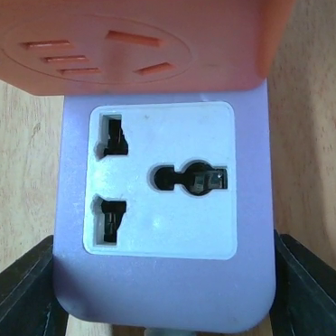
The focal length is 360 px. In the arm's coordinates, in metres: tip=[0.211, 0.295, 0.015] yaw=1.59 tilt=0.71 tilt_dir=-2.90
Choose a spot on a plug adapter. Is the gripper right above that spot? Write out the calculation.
Plug adapter: pixel (164, 294)
Spot straight below the gripper: (167, 254)
Error right in the picture: about 0.004 m
Error up in the picture: about -0.006 m
Picture right, in the arm's axes = (cos(yaw), sin(yaw)) = (cos(1.59), sin(1.59)) = (-0.019, 1.000)
Picture up, in the arm's axes = (-sin(yaw), cos(yaw)) = (-1.000, -0.019)
Move = error right * picture right + error up * picture up = 0.004 * (-0.019, 1.000) + (-0.006) * (-1.000, -0.019) = (0.006, 0.004) m
Goal = tip + move = (0.211, 0.295) + (0.006, 0.004) = (0.217, 0.299) m
Distance to move = sqrt(0.006^2 + 0.004^2) = 0.007 m
Lined up (within 0.02 m)? 0.007 < 0.02, so yes
